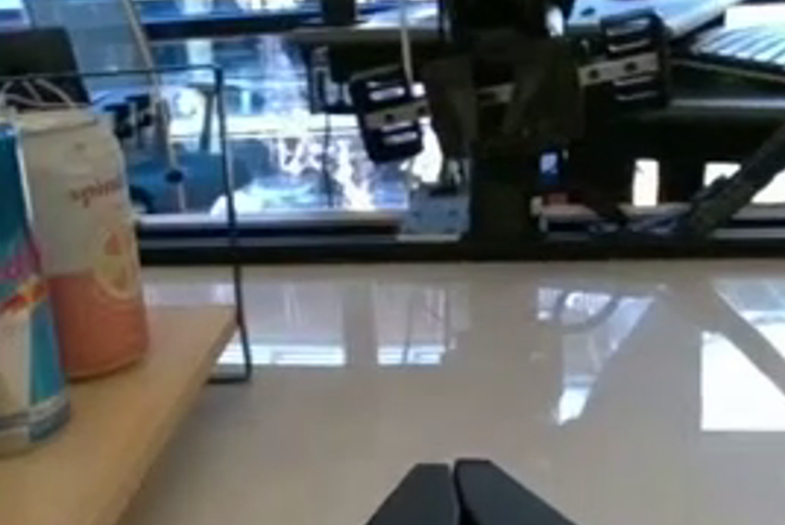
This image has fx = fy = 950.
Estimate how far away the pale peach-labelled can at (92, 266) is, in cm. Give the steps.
Actual size ≈ 12.3 cm
Endpoints: (62, 108), (112, 370)
Apparent size = sqrt((112 - 62)^2 + (370 - 108)^2) = 267 px
Depth = focal length * actual size / apparent size = 950 * 12.3 / 267 = 43.8 cm
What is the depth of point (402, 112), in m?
0.57
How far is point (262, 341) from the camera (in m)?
0.61
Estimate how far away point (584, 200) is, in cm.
78.4
